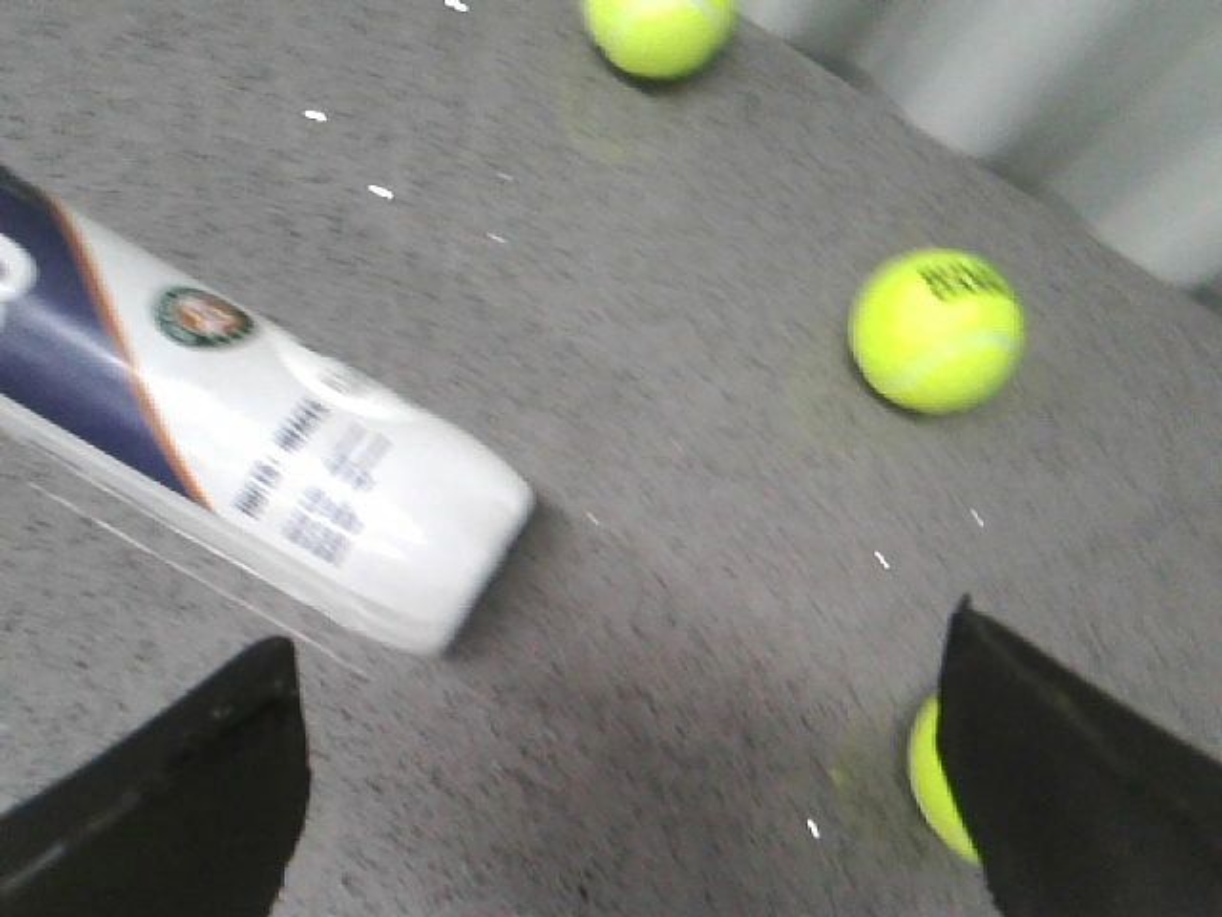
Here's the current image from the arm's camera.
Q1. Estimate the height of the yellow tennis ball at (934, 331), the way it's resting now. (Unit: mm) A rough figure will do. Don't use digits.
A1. Sixty-four millimetres.

